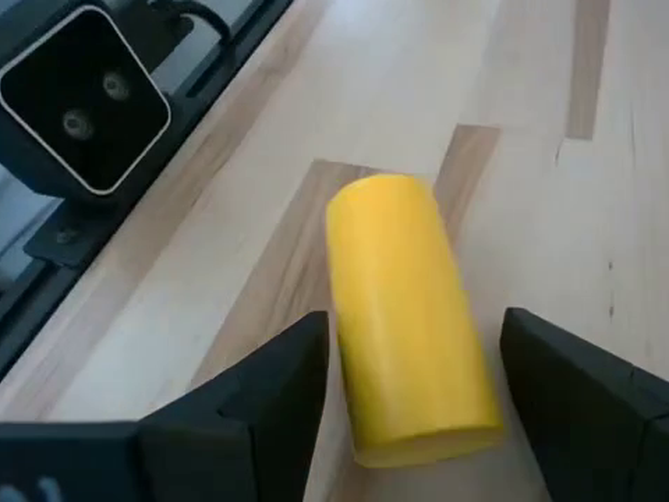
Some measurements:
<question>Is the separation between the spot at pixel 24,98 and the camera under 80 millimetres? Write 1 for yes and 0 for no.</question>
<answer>0</answer>
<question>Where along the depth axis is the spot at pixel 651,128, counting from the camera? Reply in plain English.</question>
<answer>126 millimetres or so.</answer>
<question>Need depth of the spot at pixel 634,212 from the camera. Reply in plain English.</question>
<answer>About 112 millimetres from the camera.</answer>
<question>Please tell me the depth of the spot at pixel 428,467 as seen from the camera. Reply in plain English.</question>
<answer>Estimated at 92 millimetres.</answer>
